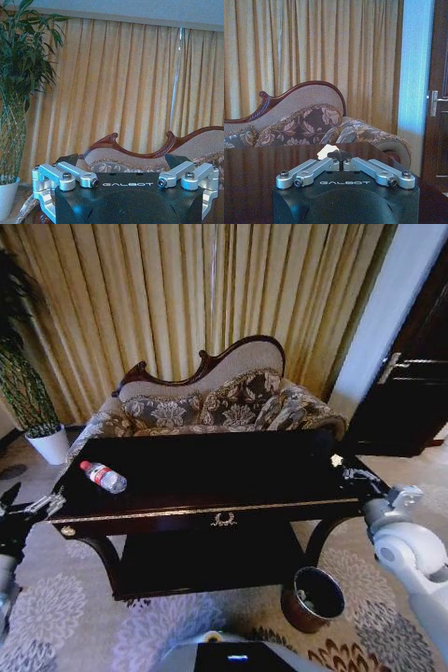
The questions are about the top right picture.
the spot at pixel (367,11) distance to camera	239 centimetres
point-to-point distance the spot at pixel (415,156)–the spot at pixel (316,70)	150 centimetres
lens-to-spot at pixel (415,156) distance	186 centimetres
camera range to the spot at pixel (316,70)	231 centimetres
